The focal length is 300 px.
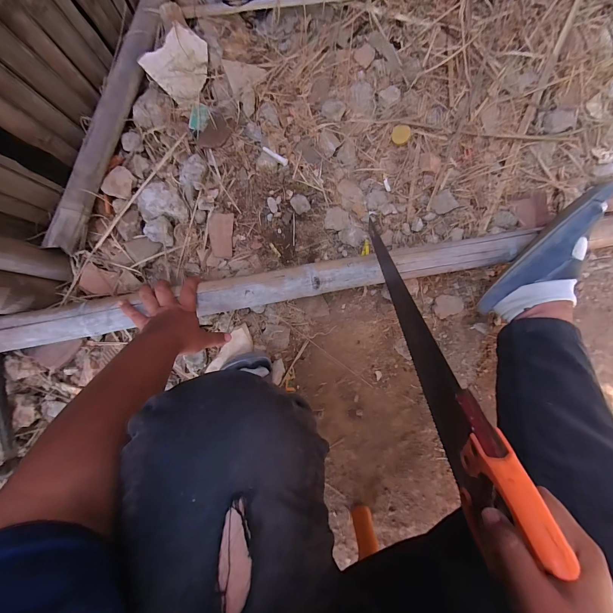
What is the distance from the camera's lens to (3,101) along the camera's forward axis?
1.446 feet

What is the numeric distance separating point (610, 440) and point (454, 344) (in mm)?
314

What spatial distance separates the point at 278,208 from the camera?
0.658 metres

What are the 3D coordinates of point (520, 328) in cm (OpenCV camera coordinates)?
(36.1, 3.7, 50.9)

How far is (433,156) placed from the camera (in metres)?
0.656

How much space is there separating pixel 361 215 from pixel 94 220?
0.532 meters

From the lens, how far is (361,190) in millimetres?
664

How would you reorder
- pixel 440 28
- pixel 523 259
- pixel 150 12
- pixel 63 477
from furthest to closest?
pixel 440 28
pixel 150 12
pixel 523 259
pixel 63 477

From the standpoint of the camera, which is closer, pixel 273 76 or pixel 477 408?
pixel 477 408

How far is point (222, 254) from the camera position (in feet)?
2.060

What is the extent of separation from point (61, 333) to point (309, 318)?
431 mm

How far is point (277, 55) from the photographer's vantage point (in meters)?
0.640

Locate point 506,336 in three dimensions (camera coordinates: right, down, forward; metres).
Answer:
(0.354, 0.054, 0.536)

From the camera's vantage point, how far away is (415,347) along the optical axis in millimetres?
435

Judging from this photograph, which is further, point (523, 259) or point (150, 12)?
point (150, 12)

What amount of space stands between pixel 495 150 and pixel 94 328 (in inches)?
34.58

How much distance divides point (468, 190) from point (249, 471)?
2.281ft

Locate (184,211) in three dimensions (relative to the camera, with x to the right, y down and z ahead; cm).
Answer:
(-24.2, -18.8, 59.9)

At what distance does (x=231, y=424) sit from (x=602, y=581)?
0.971 ft

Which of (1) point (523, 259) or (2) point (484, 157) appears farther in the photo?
(2) point (484, 157)

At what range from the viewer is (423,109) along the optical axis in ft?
2.207

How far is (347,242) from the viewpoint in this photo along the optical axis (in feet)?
2.134

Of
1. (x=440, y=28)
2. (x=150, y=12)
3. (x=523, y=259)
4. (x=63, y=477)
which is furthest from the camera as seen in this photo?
(x=440, y=28)
